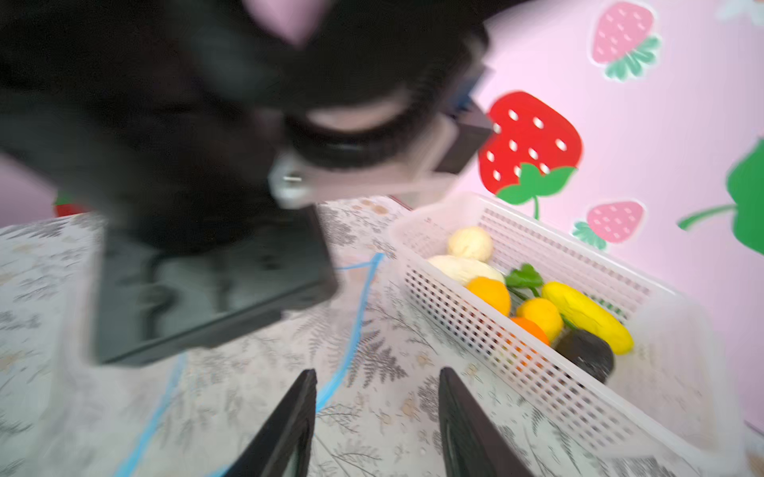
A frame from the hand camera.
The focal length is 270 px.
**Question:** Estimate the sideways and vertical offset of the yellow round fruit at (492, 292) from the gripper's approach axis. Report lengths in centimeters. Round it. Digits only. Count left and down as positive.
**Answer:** [-16, 14]

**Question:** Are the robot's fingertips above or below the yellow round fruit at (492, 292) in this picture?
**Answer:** below

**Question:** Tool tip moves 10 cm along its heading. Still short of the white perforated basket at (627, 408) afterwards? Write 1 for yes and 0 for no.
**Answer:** 0

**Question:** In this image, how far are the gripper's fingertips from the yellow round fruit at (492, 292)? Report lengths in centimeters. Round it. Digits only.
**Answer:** 31

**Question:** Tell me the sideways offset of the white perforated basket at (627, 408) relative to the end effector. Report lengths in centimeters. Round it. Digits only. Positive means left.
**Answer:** -20

